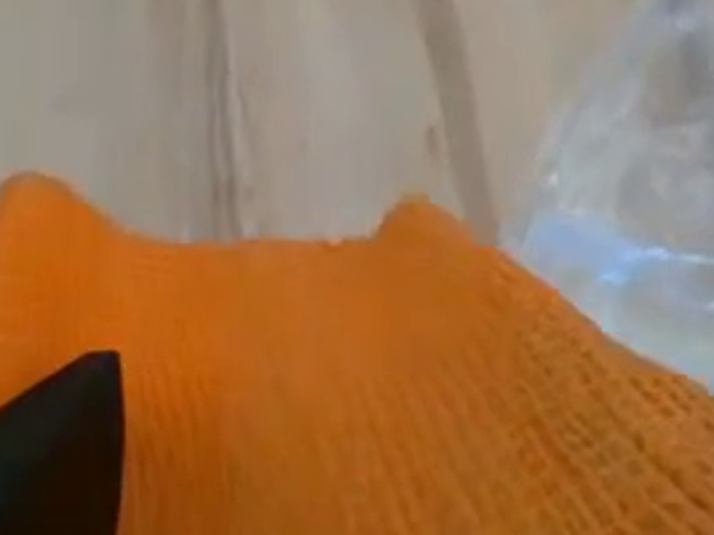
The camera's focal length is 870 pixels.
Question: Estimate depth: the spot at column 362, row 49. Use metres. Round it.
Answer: 0.40 metres

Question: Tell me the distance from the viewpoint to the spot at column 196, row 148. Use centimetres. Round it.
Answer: 38 centimetres

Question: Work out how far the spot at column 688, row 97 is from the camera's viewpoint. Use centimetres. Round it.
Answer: 40 centimetres

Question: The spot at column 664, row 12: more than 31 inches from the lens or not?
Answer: no

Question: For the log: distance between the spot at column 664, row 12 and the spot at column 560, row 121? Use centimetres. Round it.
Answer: 8 centimetres

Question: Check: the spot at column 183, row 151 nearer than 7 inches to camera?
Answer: no

